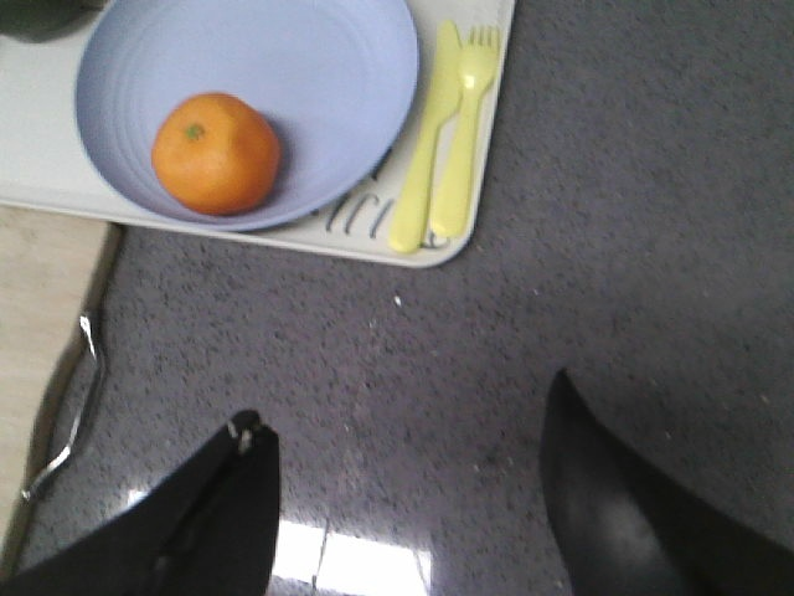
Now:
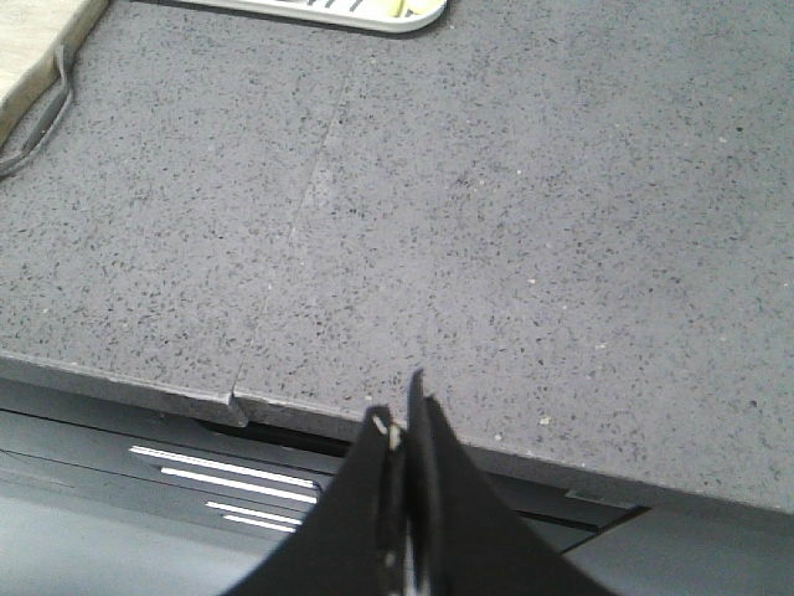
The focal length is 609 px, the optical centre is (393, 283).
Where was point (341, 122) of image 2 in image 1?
[369, 387]
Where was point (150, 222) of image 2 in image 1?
hidden
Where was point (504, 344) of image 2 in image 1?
out of view
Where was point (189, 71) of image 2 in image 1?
[214, 324]
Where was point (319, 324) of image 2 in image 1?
out of view
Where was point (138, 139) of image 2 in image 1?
[175, 417]
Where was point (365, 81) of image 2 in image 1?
[390, 329]
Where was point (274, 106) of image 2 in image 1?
[302, 368]
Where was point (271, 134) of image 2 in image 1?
[301, 406]
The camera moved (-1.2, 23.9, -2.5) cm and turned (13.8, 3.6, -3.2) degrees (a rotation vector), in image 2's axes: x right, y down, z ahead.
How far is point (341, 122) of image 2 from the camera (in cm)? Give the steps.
In image 1: (369, 387)
Lens distortion: small
Without the rotation = (369, 387) rotated by (-13.8, -3.6, 3.2) degrees = (317, 546)
Disparity in y = 546 - 122 = 424 px
Pixels from centre = 546 - 283 = 263 px
Depth = (focal length * move down - pixels from centre * move ahead) / disparity = (609 * 23.9 - 263 * (-2.5)) / 424 = (14555.1 - (-657.5)) / 424 = 15212.6 / 424 = 35.9 cm
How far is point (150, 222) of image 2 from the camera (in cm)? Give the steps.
In image 1: hidden, so can't triangulate
Estimated depth ~ 32.4 cm
